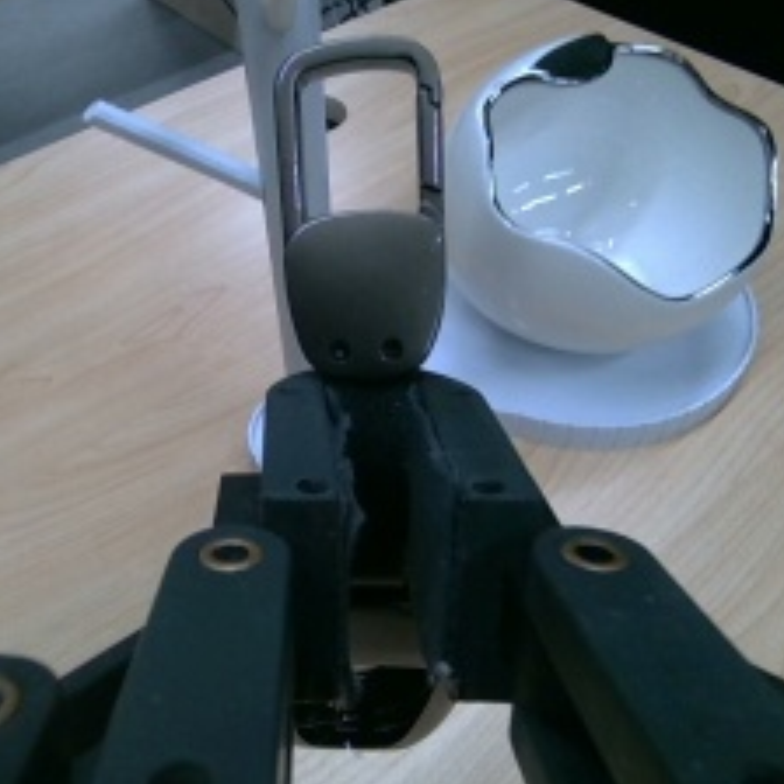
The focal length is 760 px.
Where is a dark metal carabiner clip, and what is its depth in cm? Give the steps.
Position in the image: (362, 236)
Endpoints: (355, 39), (365, 379)
Apparent size = sqrt((365 - 355)**2 + (379 - 39)**2) = 340 px
True size ~ 5.0 cm
Depth = focal length * true size / apparent size = 760 * 5.0 / 340 = 11.2 cm
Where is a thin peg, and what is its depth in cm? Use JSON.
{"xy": [162, 138], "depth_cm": 20.5}
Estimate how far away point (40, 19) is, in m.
1.94
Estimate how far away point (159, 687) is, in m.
0.06
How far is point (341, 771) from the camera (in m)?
0.24
